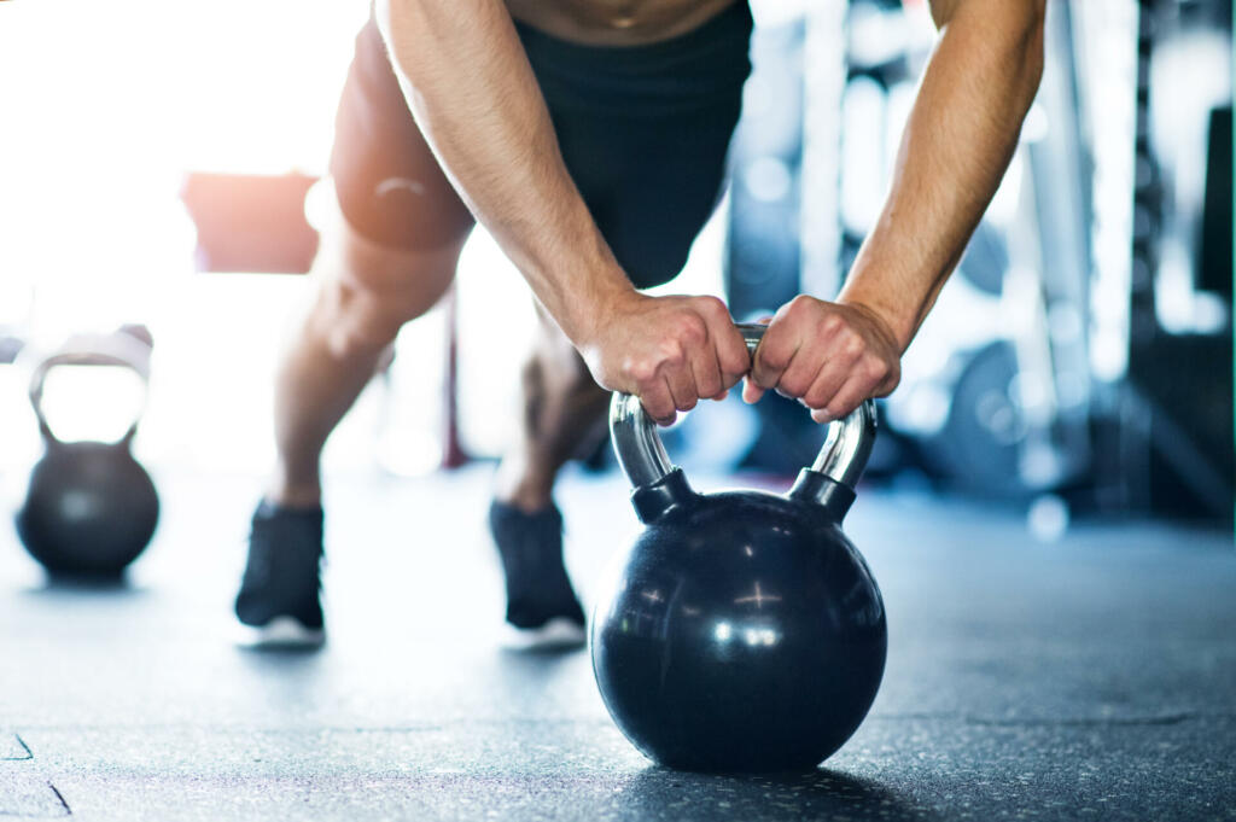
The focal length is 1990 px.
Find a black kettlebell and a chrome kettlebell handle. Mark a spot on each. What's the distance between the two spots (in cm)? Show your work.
Black kettlebell: pixel (738, 611), depth ≈ 135.2 cm
Chrome kettlebell handle: pixel (659, 466), depth ≈ 142.6 cm
Gap across the image ≈ 10.9 cm
Depth gap = 142.6 - 135.2 = 7.4 cm
Straight-line distance = √(gap across the image² + depth gap²) = √(10.9² + 7.4²) = 13.2 cm
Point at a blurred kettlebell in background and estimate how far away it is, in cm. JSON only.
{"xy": [91, 476], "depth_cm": 240.0}
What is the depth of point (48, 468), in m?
2.391
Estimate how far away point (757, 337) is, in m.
1.400
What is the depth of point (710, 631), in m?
1.352
